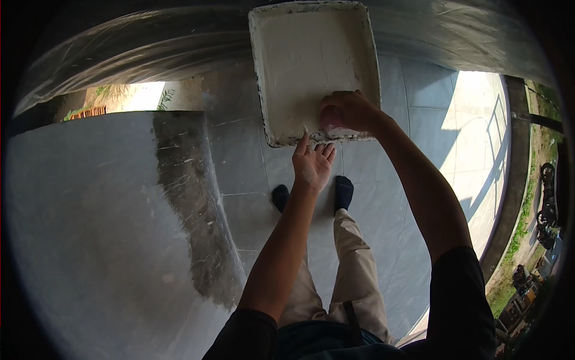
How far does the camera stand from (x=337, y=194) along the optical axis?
92.5 cm

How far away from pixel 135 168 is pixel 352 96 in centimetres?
63.3

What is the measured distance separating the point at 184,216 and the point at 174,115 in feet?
1.43

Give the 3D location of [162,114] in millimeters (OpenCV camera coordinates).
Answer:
(-487, -274, 563)

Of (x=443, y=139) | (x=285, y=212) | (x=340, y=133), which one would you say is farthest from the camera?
(x=443, y=139)

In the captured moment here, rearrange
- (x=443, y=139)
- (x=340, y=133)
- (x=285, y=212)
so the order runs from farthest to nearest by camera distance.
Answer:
1. (x=443, y=139)
2. (x=340, y=133)
3. (x=285, y=212)

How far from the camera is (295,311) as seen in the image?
43.1 centimetres

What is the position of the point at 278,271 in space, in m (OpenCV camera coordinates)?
(-0.013, 0.135, 0.265)

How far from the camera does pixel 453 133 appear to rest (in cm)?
73.4

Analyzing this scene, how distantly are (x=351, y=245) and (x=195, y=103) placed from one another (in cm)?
109.0

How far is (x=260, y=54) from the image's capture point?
349 mm

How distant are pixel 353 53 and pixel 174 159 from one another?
0.73 metres

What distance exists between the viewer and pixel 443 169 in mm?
817

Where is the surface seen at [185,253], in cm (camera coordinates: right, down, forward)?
(-42.9, 28.9, 65.0)

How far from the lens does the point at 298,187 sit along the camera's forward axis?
35.0 centimetres

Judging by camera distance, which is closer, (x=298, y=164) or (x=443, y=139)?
(x=298, y=164)

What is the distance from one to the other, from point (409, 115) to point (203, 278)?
52.03 inches

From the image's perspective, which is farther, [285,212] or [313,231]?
[313,231]

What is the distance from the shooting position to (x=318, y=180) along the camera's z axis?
0.36 m

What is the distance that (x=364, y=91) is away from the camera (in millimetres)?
361

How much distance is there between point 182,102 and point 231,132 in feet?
1.33

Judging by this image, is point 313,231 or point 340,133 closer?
point 340,133

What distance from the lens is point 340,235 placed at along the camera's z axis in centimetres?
73.6
